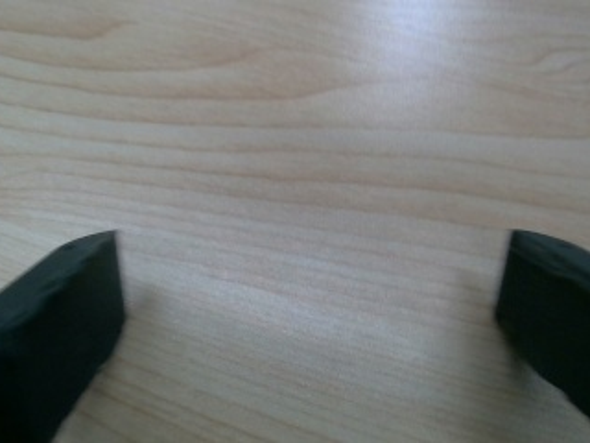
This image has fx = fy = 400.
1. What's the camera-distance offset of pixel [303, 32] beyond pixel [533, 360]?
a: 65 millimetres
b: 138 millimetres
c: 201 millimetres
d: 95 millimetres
a
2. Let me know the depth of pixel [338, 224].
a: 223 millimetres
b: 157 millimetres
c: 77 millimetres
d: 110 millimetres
d
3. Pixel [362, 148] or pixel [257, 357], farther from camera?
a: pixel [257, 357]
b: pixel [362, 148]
b
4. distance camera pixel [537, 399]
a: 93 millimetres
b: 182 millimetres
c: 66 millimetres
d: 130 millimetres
a
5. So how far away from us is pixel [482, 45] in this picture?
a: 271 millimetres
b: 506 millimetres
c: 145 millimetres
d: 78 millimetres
c
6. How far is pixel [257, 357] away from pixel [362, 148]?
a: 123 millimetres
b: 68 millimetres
b
